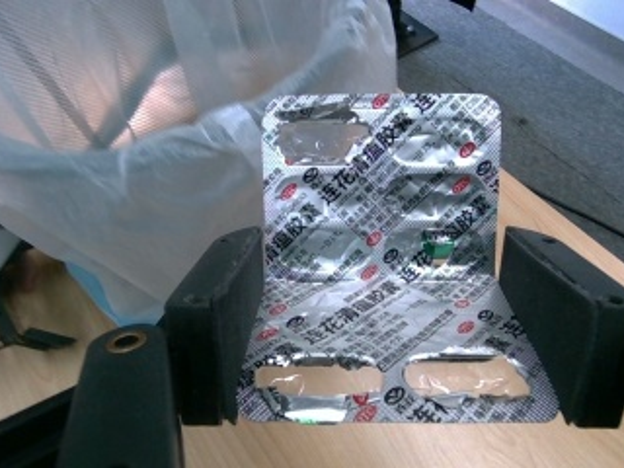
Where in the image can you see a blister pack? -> (385, 256)
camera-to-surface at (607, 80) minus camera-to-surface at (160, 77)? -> about 102.8 cm
